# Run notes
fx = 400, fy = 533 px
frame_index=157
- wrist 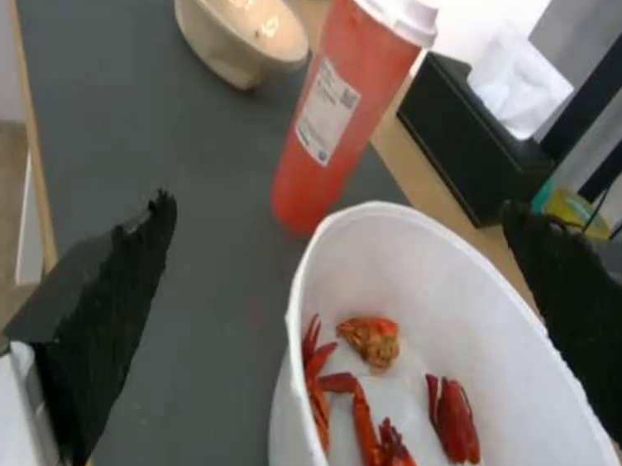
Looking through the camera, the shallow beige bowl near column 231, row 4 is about 513 mm away.
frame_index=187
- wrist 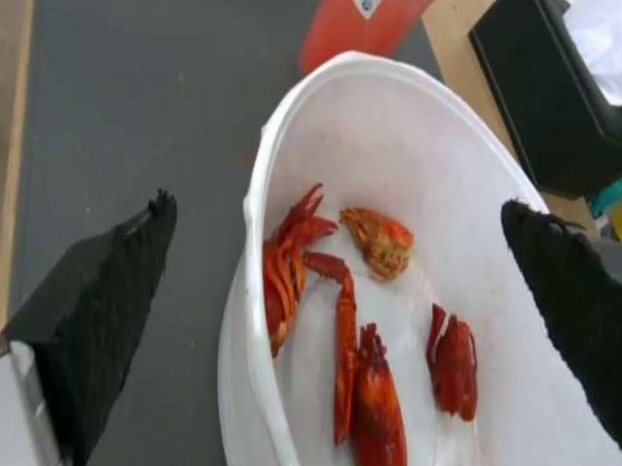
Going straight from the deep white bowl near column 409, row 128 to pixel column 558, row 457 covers 169 mm.
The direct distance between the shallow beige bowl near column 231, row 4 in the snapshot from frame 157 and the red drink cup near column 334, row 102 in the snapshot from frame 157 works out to 281 mm.
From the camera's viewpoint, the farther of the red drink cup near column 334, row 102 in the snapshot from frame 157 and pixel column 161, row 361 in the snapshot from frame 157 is the red drink cup near column 334, row 102 in the snapshot from frame 157.
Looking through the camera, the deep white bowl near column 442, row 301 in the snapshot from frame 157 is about 340 mm away.
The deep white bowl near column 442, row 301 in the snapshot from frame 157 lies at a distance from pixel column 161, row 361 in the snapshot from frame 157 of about 222 mm.
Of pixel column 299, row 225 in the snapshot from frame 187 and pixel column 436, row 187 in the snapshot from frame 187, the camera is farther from pixel column 436, row 187 in the snapshot from frame 187.
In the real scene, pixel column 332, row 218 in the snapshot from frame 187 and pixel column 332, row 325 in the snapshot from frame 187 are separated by 58 mm, point to point.
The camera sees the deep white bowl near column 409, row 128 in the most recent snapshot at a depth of 250 mm.
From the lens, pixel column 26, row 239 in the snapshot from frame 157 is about 896 mm away.
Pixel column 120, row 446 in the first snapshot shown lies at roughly 225 mm from the camera.
